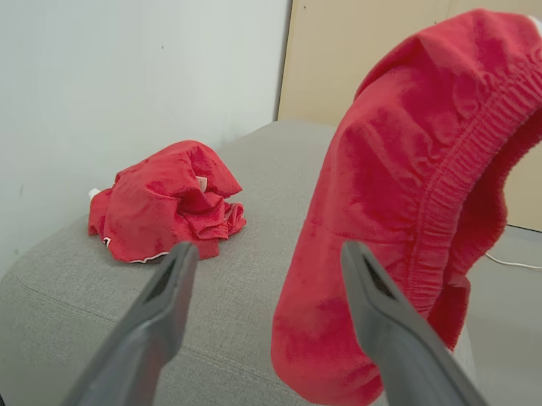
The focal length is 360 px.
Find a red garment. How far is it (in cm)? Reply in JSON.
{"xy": [451, 113], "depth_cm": 15.0}
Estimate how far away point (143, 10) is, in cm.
68.1
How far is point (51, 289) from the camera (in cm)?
39.0
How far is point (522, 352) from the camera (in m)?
0.863
